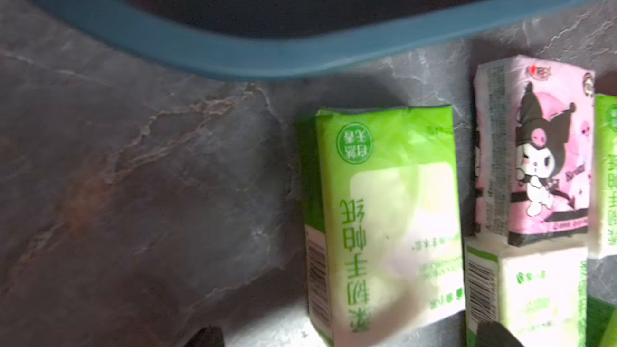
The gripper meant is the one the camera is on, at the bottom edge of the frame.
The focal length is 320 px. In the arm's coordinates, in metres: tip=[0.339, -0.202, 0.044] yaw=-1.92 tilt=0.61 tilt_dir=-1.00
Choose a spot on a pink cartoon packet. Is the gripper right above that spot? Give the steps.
Pink cartoon packet: pixel (535, 153)
Going straight down, the gripper lands at: (343, 329)
Error right in the picture ~ 0.082 m
Error up in the picture ~ 0.052 m
Picture right, in the arm's axes = (cos(yaw), sin(yaw)) = (cos(-1.92), sin(-1.92)) = (-0.342, -0.940)
Picture up, in the arm's axes = (-sin(yaw), cos(yaw)) = (0.940, -0.342)
Move = error right * picture right + error up * picture up = 0.082 * (-0.342, -0.940) + 0.052 * (0.940, -0.342) = (0.021, -0.095) m
Goal = tip + move = (0.339, -0.202) + (0.021, -0.095) = (0.360, -0.297) m
Distance to move = sqrt(0.021**2 + (-0.095)**2) = 0.097 m
Lined up (within 0.02 m)? 0.097 >= 0.02, so no
